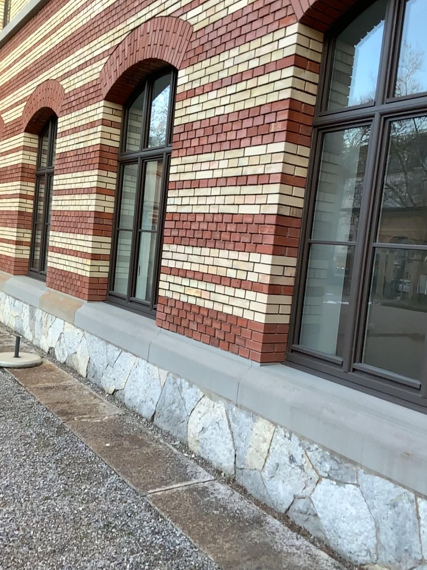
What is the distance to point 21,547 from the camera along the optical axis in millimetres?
2854

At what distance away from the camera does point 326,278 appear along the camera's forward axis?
13.8 feet

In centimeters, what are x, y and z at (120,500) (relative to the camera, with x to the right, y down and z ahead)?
(-58, 134, 346)

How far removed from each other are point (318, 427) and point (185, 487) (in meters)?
1.07

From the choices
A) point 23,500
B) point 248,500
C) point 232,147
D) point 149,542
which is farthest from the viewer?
point 232,147

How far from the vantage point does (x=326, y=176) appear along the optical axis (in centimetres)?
414

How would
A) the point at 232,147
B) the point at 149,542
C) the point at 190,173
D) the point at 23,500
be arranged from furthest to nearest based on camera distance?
the point at 190,173 > the point at 232,147 > the point at 23,500 > the point at 149,542

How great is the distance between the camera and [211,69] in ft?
15.0

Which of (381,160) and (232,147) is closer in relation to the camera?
(381,160)

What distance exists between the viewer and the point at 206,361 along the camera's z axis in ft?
14.1

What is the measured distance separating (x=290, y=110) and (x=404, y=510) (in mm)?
2596

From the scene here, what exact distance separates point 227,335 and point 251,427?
29.3 inches

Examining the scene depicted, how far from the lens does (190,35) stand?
4.86 m

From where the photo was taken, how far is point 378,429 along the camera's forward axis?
9.62ft

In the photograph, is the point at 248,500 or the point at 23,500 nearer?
the point at 23,500

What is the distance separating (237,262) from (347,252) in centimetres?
82

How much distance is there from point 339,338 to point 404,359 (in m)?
0.59

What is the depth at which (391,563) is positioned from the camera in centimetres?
278

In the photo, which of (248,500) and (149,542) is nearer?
(149,542)

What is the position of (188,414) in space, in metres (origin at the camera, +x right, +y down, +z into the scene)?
(-0.20, 1.03, 4.45)

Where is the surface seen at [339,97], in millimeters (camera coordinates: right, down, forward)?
(955, -1414, 4174)

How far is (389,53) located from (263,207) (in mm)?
1253

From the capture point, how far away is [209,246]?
446 cm
